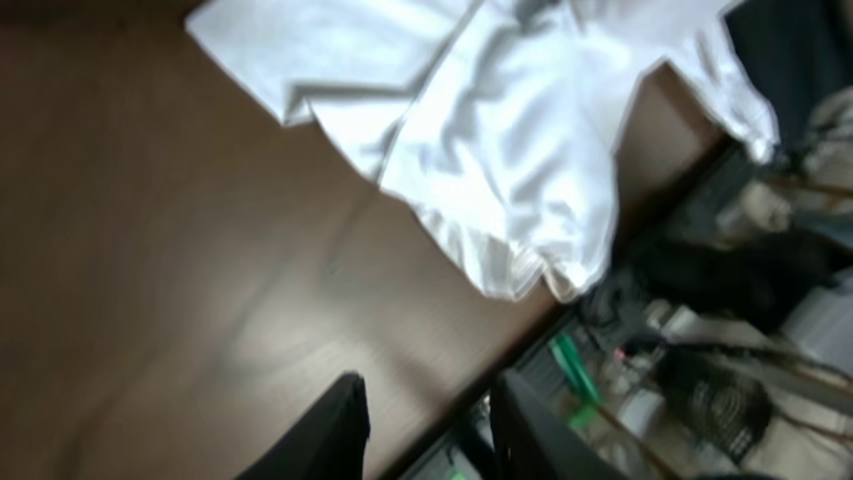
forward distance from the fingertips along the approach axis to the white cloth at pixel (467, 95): 28.3 cm.
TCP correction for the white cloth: Right by 3.0 cm, up by 2.5 cm.
